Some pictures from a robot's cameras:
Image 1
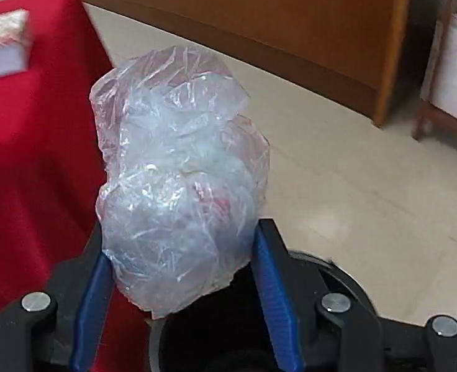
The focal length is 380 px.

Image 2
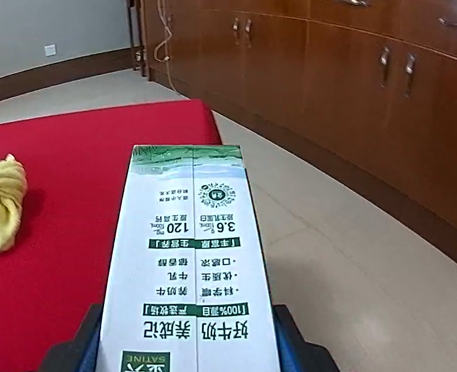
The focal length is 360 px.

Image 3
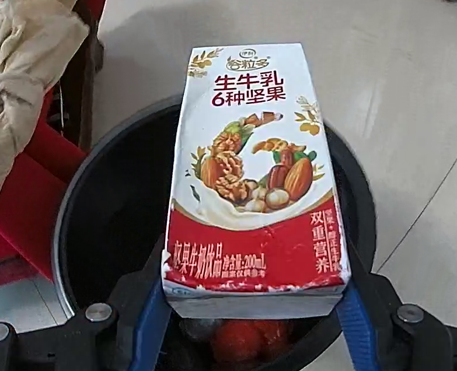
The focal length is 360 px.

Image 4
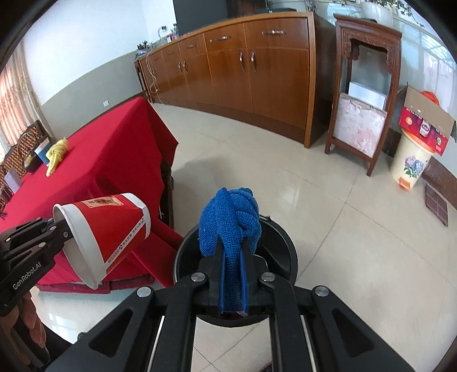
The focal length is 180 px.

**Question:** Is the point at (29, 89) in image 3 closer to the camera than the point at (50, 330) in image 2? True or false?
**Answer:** true

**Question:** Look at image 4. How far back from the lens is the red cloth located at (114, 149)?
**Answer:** 27.8 centimetres

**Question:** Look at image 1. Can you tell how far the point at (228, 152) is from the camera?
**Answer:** 12.3 centimetres

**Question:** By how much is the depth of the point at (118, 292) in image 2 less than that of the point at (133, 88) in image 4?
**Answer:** 206.1 centimetres

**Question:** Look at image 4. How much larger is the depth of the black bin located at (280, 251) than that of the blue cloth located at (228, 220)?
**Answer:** 25.2 centimetres

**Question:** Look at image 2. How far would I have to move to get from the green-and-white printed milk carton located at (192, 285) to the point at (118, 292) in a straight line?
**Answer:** 2.3 centimetres

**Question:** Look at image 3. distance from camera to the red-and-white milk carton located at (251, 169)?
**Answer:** 11.2 centimetres

